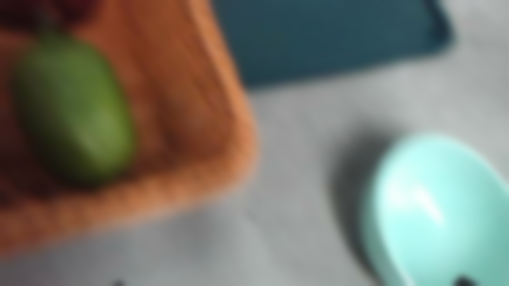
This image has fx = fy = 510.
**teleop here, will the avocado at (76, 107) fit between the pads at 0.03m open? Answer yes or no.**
No.

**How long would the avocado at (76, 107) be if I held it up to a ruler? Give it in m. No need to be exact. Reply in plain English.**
The maximum extent of the avocado at (76, 107) is roughly 0.08m.

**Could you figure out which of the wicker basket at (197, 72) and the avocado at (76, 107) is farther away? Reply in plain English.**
Looking at the wicker basket at (197, 72) and the avocado at (76, 107), the one further back is the wicker basket.

